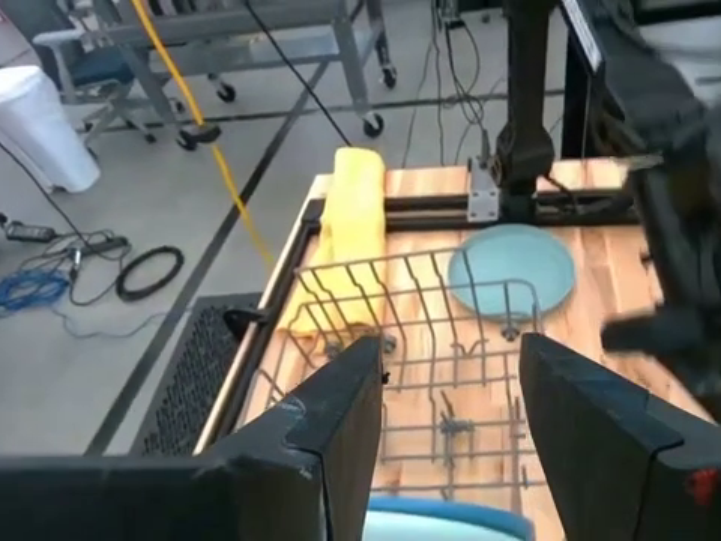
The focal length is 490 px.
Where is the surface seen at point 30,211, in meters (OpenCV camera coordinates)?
(-1.920, -0.347, 3.043)

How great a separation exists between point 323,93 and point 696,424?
3.534 meters

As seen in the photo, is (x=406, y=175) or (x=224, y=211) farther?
(x=224, y=211)

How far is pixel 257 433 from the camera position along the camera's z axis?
0.064m

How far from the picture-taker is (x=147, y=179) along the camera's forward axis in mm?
3047

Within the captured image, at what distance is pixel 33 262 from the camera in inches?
102.40

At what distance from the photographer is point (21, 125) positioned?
8.977ft

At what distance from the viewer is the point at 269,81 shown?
3.751 meters

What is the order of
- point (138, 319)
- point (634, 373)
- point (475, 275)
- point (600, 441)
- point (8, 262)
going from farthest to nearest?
point (8, 262) → point (138, 319) → point (475, 275) → point (634, 373) → point (600, 441)

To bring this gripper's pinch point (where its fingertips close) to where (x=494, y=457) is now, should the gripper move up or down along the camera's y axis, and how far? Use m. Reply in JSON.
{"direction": "down", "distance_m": 0.194}

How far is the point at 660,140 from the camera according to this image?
35.0cm

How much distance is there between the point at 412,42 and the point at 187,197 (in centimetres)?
200.5

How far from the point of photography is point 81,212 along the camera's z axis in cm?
289.7

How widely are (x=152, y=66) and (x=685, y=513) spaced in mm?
3447

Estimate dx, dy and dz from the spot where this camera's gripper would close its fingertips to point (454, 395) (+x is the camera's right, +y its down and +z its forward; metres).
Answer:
(0.099, 0.140, 0.504)

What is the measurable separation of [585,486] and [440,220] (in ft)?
2.601

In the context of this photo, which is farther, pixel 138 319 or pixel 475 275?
pixel 138 319

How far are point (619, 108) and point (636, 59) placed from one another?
0.055 m

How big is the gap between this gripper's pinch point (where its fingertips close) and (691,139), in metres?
0.335

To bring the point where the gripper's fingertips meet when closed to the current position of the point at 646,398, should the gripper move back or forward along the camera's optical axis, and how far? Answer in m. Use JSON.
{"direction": "back", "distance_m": 0.037}

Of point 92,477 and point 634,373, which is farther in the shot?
point 634,373

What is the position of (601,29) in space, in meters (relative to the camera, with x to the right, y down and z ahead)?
(0.210, -0.211, 0.404)

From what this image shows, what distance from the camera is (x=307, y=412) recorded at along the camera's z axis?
0.225 ft

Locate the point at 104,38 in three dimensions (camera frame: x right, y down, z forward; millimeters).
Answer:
(-1376, -1257, 2779)

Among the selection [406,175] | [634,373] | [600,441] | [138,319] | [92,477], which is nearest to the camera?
[92,477]

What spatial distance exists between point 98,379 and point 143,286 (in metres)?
0.498

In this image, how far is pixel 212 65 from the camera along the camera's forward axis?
9.590 feet
